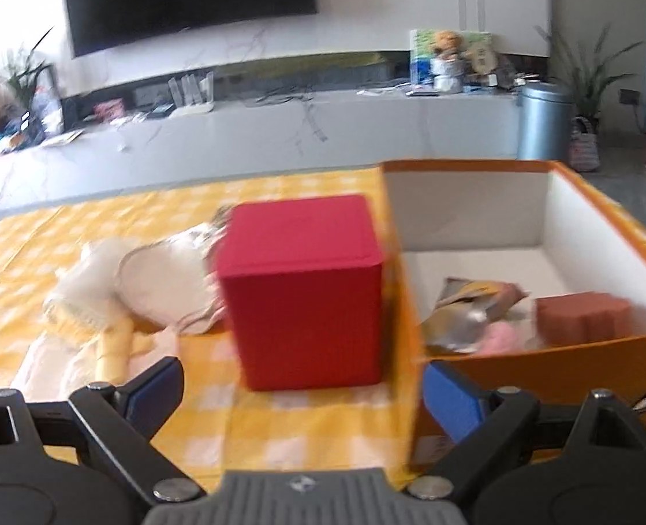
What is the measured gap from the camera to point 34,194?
1.818 m

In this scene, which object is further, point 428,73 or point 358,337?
point 428,73

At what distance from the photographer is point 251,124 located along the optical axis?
1723 mm

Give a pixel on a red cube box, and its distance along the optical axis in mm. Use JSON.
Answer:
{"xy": [305, 289], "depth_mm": 284}

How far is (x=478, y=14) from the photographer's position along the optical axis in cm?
169.1

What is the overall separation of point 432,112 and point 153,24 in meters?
1.288

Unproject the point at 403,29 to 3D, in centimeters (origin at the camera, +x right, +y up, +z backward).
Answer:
(37.3, 105.5, -174.3)

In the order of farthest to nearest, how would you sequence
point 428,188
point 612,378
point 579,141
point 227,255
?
1. point 579,141
2. point 428,188
3. point 227,255
4. point 612,378

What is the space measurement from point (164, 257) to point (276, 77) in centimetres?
163.2

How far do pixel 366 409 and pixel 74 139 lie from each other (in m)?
1.940

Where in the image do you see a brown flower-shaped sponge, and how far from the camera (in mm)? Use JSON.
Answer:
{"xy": [583, 314], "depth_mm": 264}

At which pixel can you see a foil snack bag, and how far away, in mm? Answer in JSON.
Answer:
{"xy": [474, 314], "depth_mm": 319}

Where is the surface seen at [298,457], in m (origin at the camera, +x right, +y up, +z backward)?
(-0.016, -0.137, -0.282)

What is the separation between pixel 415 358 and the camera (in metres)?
0.213

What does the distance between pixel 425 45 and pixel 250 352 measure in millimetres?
1864

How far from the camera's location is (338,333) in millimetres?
305

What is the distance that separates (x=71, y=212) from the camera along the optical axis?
0.684 metres

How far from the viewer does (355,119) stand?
1.730m

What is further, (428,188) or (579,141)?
(579,141)

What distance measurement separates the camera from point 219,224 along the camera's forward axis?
486 mm
